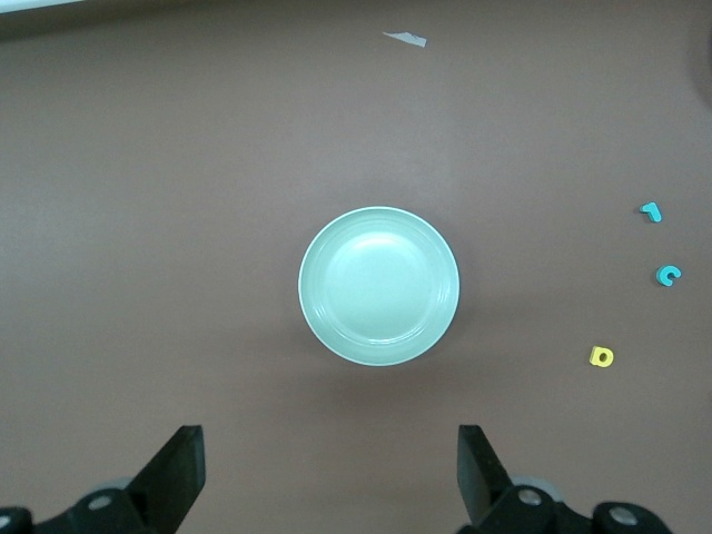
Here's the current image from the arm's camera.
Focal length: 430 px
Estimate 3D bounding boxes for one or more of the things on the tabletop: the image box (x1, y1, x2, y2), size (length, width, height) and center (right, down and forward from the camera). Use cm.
- light green plate: [299, 207, 459, 366], [19.1, 19.1, 2.3], [2.9, 2.4, 54.3] cm

